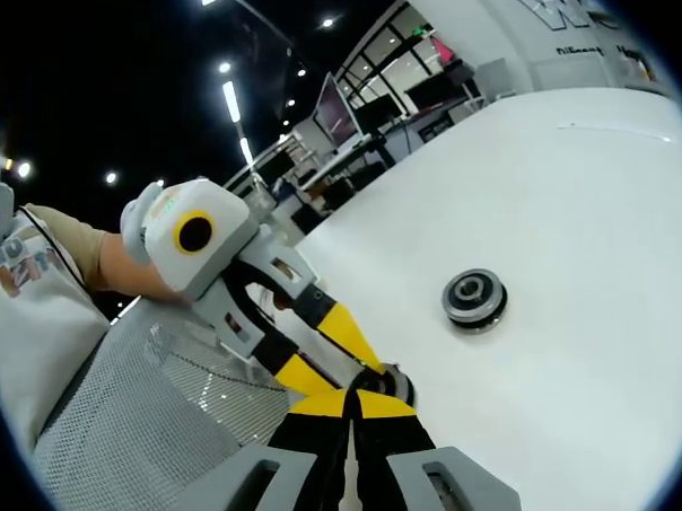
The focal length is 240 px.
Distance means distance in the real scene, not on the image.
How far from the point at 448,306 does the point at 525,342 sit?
5.5cm

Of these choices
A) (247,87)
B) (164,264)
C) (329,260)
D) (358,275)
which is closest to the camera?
(164,264)

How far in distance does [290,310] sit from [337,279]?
0.273ft

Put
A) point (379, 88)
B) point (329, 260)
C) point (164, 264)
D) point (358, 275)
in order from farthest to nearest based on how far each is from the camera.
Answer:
point (379, 88)
point (329, 260)
point (358, 275)
point (164, 264)

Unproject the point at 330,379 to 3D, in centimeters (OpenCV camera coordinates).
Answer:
(-0.7, 7.0, 12.2)

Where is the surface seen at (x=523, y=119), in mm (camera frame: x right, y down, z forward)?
(412, -328, 361)

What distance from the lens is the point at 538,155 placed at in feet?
0.734

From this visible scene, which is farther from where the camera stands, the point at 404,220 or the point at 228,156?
the point at 228,156

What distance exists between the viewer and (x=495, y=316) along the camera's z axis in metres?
0.115

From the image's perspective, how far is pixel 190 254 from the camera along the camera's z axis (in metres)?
0.125

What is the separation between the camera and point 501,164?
26.7 cm

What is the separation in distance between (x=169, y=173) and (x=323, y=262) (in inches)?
148.52

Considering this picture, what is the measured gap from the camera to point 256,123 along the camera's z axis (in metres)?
3.369

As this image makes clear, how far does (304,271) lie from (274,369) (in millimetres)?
64

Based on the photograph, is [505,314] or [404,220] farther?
[404,220]

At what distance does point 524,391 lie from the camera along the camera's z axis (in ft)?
0.254

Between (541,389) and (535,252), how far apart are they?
4.19 inches

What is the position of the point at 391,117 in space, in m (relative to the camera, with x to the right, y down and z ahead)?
(0.489, -1.408, 2.095)

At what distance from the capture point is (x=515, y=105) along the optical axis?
0.489 m

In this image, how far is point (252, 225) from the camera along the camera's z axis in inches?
6.20

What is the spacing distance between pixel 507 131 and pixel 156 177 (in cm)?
391.1

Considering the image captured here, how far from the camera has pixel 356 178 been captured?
8.300 ft

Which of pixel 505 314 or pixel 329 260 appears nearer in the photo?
pixel 505 314
